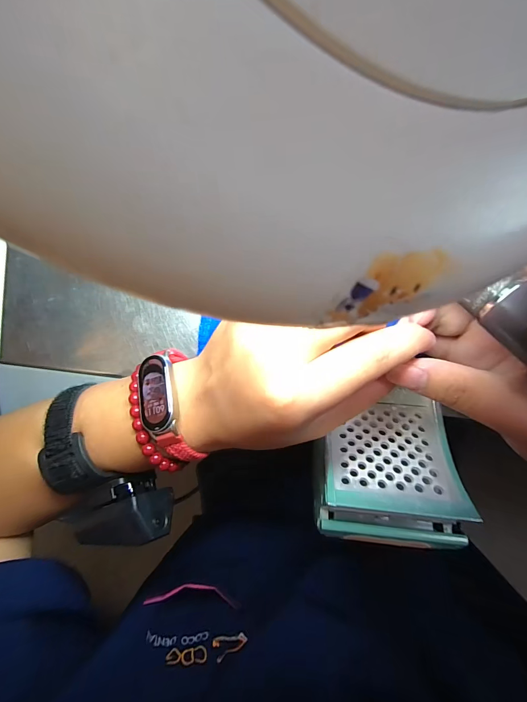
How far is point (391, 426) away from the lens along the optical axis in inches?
8.30

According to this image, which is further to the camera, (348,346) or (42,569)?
(42,569)

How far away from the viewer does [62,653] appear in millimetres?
230

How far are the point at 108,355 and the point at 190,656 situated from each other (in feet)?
0.728

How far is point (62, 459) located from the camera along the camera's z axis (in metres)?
0.198

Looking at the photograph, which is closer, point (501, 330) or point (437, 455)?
point (501, 330)

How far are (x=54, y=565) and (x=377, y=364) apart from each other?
27.9cm

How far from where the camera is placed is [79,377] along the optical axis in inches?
10.33

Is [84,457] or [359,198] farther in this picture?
[84,457]

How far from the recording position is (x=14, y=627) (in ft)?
0.705

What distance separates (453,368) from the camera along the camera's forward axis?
0.486 ft

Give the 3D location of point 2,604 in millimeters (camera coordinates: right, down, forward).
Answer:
(-171, 166, 215)

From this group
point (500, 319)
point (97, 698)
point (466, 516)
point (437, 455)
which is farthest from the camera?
point (97, 698)

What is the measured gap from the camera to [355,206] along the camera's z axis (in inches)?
6.89

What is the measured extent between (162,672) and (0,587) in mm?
139

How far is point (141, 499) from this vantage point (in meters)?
0.207

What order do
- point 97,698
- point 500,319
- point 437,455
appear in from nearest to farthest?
point 500,319, point 437,455, point 97,698

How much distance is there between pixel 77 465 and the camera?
7.77 inches

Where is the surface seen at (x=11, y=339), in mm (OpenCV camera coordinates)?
(-202, -9, 263)

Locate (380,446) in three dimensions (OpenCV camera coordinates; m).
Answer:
(0.072, 0.059, 0.202)

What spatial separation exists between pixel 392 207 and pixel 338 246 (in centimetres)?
3.9

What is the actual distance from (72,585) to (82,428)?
0.148m

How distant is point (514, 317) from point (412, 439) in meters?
0.098
